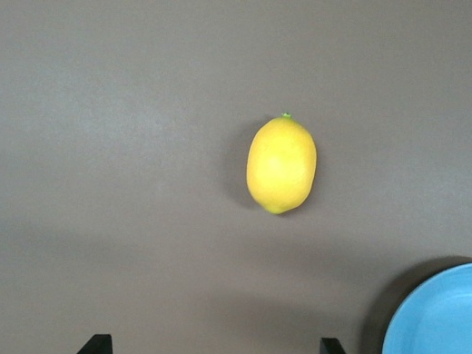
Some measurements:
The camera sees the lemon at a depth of 12 in.
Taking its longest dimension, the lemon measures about 4 in.
